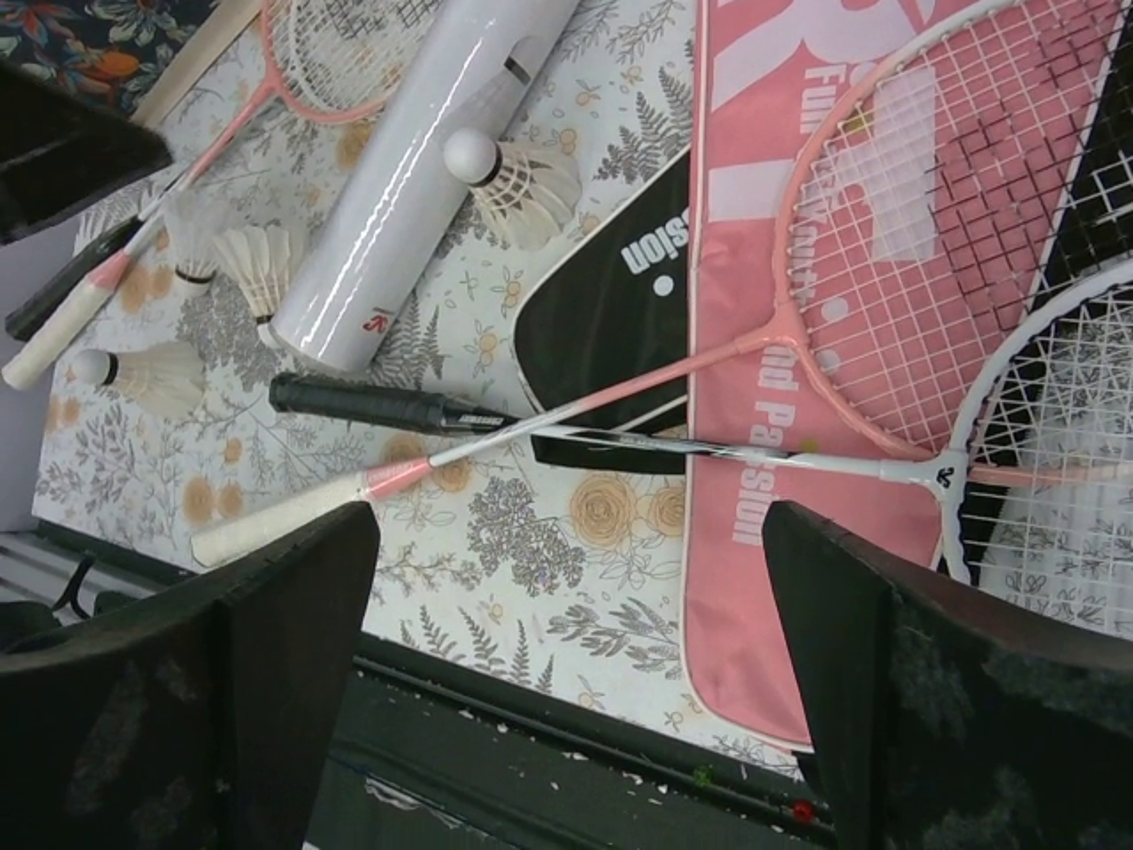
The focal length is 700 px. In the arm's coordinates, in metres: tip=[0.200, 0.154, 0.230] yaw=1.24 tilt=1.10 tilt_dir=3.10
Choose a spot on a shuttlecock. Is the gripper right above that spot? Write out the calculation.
Shuttlecock: pixel (524, 186)
Spot straight below the gripper: (794, 531)
Gap right in the picture ≈ -0.122 m
Gap up in the picture ≈ 0.189 m
Picture right, in the arm's axes = (cos(yaw), sin(yaw)) = (cos(1.24), sin(1.24)) = (0.325, 0.946)
Picture up, in the arm's axes = (-sin(yaw), cos(yaw)) = (-0.946, 0.325)
Move = gap right × picture right + gap up × picture up = -0.122 × (0.325, 0.946) + 0.189 × (-0.946, 0.325) = (-0.218, -0.054) m
New position = tip + move = (0.200, 0.154) + (-0.218, -0.054) = (-0.018, 0.100) m
Distance to move = √((-0.218)² + (-0.054)²) = 0.225 m
Lined up (within 0.02 m)? 0.225 ≥ 0.02, so no
